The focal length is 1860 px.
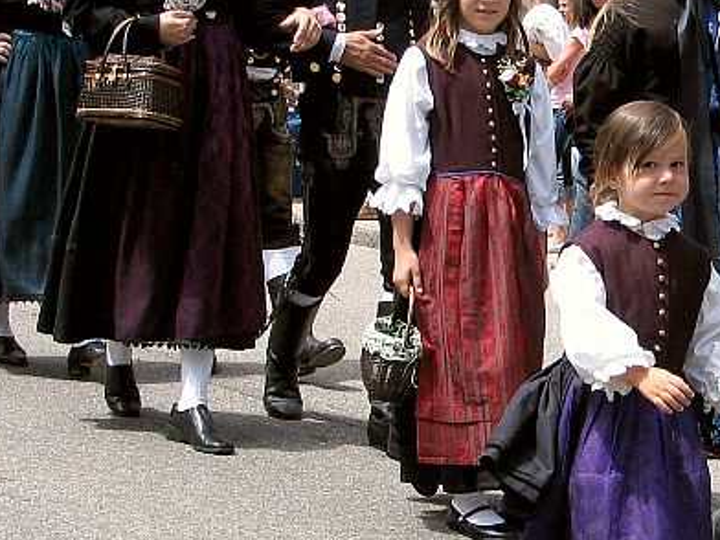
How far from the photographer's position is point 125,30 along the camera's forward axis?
6372mm

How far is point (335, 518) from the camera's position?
5.68 m

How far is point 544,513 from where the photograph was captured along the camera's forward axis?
428 cm

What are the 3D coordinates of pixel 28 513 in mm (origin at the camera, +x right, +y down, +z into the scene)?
(-994, 729, 5622)

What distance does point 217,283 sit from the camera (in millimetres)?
6550

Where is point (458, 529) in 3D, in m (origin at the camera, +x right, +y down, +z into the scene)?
(0.30, 0.78, 5.59)

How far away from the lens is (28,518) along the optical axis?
5.56m

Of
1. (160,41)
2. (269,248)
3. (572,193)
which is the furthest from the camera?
(572,193)

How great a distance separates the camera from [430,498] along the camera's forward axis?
599 cm

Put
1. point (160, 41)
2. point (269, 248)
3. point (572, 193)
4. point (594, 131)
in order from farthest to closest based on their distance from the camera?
1. point (572, 193)
2. point (269, 248)
3. point (160, 41)
4. point (594, 131)

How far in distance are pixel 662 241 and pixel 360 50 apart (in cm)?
217

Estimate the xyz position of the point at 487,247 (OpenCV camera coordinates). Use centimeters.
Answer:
(37, -7, 542)

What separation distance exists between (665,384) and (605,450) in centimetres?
27

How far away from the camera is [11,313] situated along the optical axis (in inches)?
379

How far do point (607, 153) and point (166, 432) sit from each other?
2.87 m

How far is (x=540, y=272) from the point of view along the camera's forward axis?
5.57 meters

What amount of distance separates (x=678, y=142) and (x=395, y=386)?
134 centimetres

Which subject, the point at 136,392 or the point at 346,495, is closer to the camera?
the point at 346,495

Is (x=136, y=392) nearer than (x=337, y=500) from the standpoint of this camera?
No

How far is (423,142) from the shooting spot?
5450mm

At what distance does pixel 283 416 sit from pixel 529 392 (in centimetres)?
283

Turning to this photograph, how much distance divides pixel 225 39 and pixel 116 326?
42.8 inches

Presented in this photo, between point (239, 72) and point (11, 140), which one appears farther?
point (11, 140)
